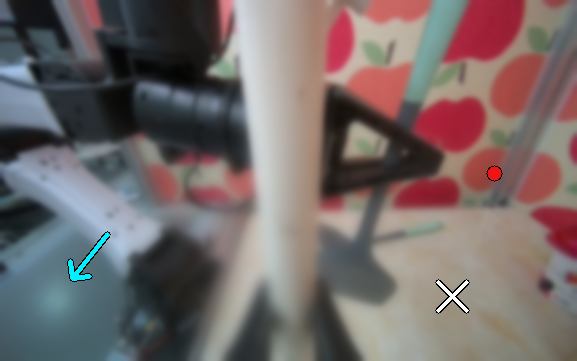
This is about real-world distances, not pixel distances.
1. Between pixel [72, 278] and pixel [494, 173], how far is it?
Best guess: 106.2 centimeters.
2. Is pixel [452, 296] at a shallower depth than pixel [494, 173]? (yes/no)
yes
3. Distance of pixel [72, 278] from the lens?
That's 42.8 centimeters.
